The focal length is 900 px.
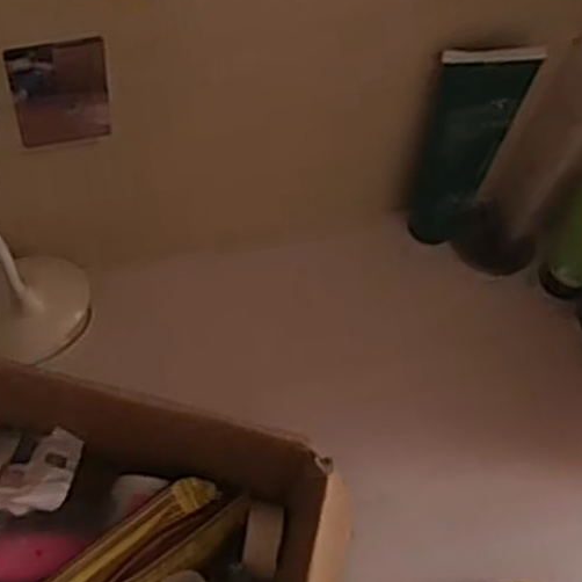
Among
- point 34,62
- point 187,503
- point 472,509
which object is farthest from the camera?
point 472,509

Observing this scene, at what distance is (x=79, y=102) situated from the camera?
51.0cm

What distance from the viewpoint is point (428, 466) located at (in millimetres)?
680

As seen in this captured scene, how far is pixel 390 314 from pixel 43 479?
1.013 ft

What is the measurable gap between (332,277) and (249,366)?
97 mm

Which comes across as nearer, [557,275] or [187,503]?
[187,503]

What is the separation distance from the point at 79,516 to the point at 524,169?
40.0 cm

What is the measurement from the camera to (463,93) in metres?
0.587

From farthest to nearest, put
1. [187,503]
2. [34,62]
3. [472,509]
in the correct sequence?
[472,509], [187,503], [34,62]

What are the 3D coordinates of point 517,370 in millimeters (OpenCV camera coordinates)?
(166, 59, 687)

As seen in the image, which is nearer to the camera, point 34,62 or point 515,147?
point 34,62

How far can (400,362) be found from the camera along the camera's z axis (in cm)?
69.8

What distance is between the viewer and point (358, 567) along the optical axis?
646 mm

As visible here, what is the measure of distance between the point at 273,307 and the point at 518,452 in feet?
0.684

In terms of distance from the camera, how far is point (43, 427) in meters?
0.538

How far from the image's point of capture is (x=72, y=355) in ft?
2.022

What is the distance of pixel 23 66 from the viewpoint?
468mm

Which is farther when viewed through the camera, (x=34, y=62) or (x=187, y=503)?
(x=187, y=503)

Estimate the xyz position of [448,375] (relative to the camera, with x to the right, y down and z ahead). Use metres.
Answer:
(0.117, 0.064, 0.694)

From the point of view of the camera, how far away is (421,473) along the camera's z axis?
678 millimetres

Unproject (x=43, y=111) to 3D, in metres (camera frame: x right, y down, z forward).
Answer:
(-0.142, -0.103, 0.505)

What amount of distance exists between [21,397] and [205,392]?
17.2 centimetres

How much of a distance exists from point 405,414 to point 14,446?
29.7cm
